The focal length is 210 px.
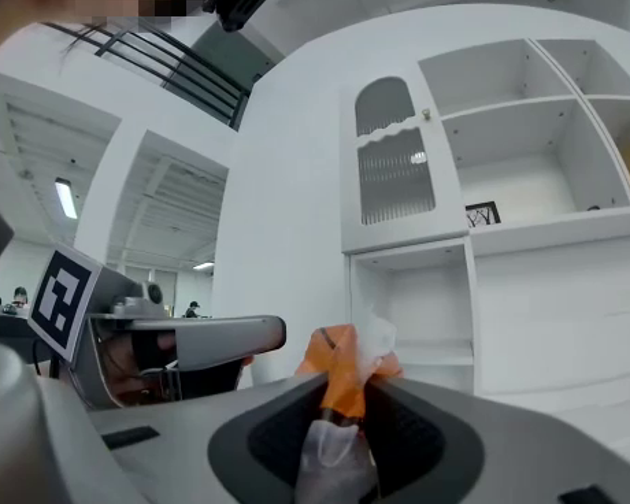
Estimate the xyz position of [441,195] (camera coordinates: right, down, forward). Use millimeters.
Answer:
(263, -126, 378)

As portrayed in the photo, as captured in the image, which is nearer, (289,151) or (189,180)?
(289,151)

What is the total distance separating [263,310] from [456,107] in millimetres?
1290

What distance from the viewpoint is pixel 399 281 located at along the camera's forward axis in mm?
637

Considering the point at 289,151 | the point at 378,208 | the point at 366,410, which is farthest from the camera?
the point at 289,151

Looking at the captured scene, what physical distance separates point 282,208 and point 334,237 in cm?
42.6

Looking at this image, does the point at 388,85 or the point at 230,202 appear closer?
the point at 388,85

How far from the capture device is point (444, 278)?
0.544 metres

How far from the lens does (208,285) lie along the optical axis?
5.702m

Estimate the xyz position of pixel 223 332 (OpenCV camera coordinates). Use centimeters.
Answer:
(-6.5, 5.5, 13.8)

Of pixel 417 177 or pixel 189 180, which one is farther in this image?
pixel 189 180

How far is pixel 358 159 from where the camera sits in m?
0.539

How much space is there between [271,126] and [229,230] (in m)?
0.868

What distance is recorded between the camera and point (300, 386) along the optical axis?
3.53 inches

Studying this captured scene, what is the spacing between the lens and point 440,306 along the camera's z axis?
534mm

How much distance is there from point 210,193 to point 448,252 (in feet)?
8.897

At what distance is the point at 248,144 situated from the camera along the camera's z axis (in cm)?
173.6

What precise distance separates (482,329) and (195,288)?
636.7 cm

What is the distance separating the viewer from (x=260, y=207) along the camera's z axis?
1.302m

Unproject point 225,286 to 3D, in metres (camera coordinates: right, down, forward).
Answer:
(-0.620, 0.231, 1.395)

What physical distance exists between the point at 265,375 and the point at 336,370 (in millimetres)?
1058

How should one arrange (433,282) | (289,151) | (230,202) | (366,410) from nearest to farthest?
1. (366,410)
2. (433,282)
3. (289,151)
4. (230,202)

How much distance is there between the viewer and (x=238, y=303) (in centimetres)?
123.8
